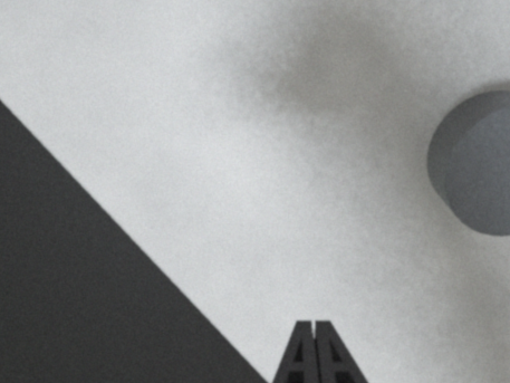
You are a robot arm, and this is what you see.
> How should the TCP move vertically in its camera image, up or down, to point straight at point (192, 117)?
Up
> distance camera the cylinder located at (504, 162)
9.7 in
> To grab the cylinder located at (504, 162), do I steer left or right?
Right
> which way to nudge the arm for point (192, 117), left or right
Left
> gripper pushed 2 in where it points... still short of point (192, 117)?
Yep
> Tell me the sideways offset of point (417, 264) relative to the end effector.
Right by 2.7 in
> How much more forward travel do the fingers need to be level with point (417, 264)?
5.8 in
